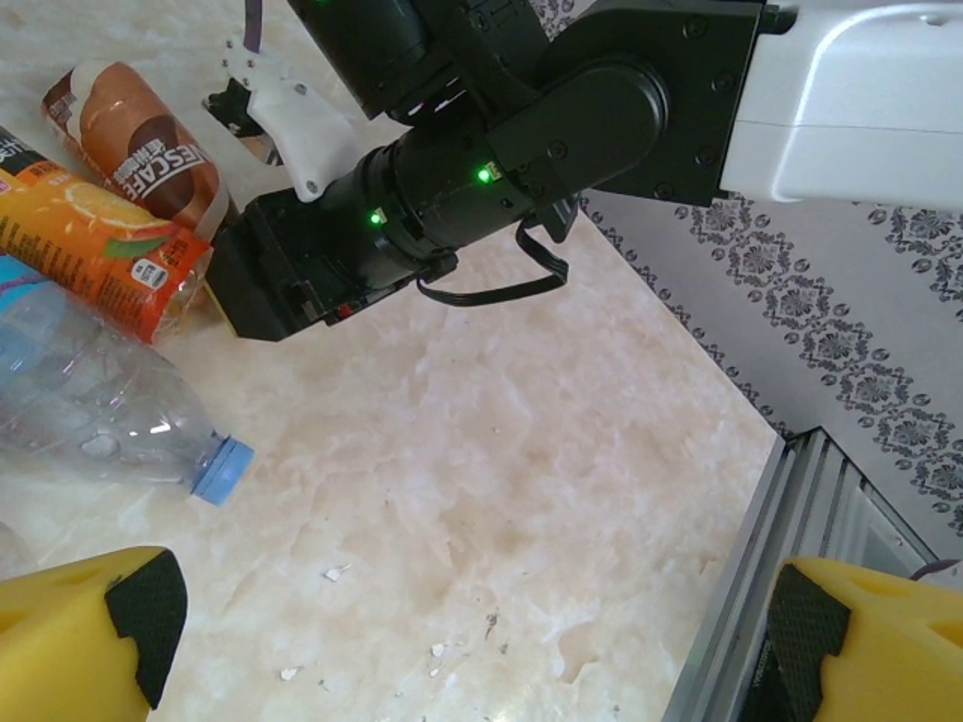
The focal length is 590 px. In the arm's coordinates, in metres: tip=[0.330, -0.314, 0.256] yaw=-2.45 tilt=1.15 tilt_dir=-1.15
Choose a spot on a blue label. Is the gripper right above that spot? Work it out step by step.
Blue label: pixel (21, 279)
Spot straight below the gripper: (202, 706)
Error right in the picture: about -0.123 m
Error up in the picture: about 0.143 m
Picture right, in the arm's axes = (cos(yaw), sin(yaw)) = (cos(-2.45), sin(-2.45)) = (-0.770, -0.638)
Picture up, in the arm's axes = (-sin(yaw), cos(yaw)) = (0.638, -0.770)
Move = error right * picture right + error up * picture up = -0.123 * (-0.770, -0.638) + 0.143 * (0.638, -0.770) = (0.186, -0.032) m
New position = tip + move = (0.330, -0.314) + (0.186, -0.032) = (0.516, -0.346) m
Distance to move = sqrt(0.186^2 + (-0.032)^2) = 0.189 m
Lined up (within 0.02 m)? 0.189 >= 0.02, so no
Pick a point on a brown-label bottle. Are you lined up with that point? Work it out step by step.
Brown-label bottle: pixel (109, 116)
Spot straight below the gripper: (202, 706)
Error right in the picture: about -0.130 m
Error up in the picture: about 0.263 m
Picture right, in the arm's axes = (cos(yaw), sin(yaw)) = (cos(-2.45), sin(-2.45)) = (-0.770, -0.638)
Picture up, in the arm's axes = (-sin(yaw), cos(yaw)) = (0.638, -0.770)
Move = error right * picture right + error up * picture up = -0.130 * (-0.770, -0.638) + 0.263 * (0.638, -0.770) = (0.268, -0.120) m
New position = tip + move = (0.330, -0.314) + (0.268, -0.120) = (0.598, -0.434) m
Distance to move = sqrt(0.268^2 + (-0.120)^2) = 0.294 m
Lined up (within 0.02 m)? 0.294 >= 0.02, so no
